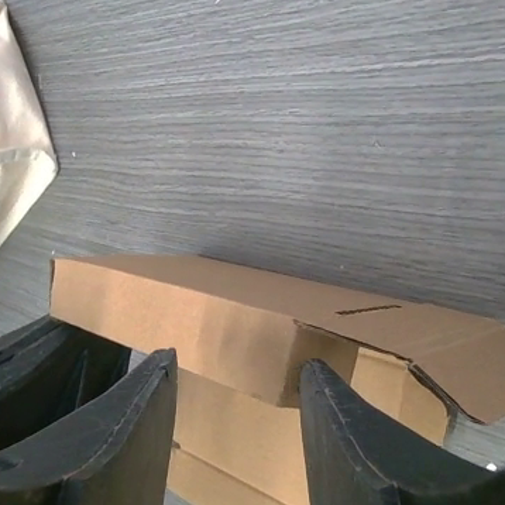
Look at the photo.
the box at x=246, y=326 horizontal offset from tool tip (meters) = right by 0.003
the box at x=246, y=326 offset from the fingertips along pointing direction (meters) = 0.017
